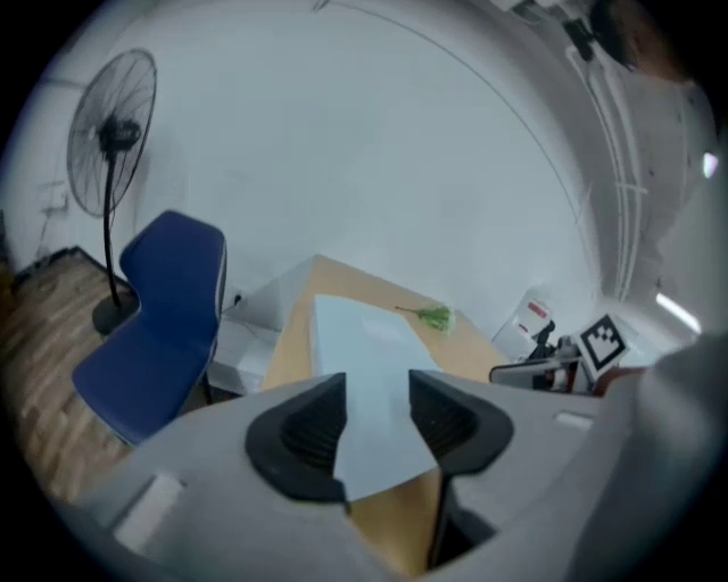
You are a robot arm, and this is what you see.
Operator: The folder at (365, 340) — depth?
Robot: 11.7 in.
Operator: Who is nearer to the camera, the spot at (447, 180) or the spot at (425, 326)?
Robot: The spot at (425, 326).
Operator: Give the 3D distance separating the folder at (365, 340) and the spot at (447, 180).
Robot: 34.4 in.
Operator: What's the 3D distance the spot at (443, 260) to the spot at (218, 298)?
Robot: 39.5 in.
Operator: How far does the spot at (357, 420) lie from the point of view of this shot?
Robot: 6.6 in.
